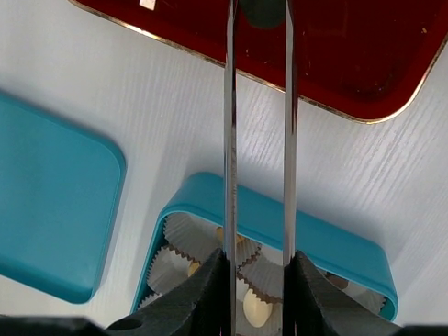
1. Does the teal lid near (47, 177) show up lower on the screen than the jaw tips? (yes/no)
No.
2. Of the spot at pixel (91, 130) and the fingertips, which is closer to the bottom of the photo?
The fingertips.
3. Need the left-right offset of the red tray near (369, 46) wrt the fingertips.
67 mm right.
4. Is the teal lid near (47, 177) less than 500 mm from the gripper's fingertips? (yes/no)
Yes.
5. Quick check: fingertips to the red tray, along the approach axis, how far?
Approx. 142 mm.
